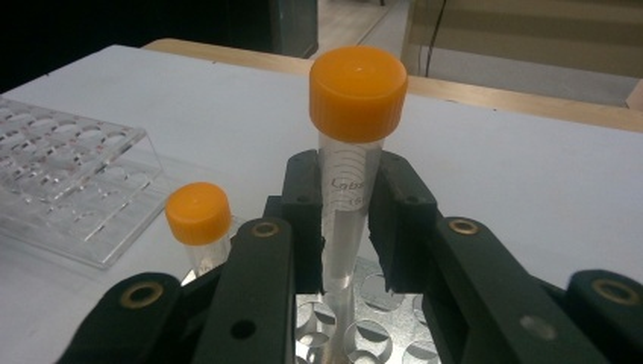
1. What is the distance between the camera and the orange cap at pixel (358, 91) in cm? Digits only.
6.0
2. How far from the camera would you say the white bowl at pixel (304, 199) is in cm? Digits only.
No white bowl visible.
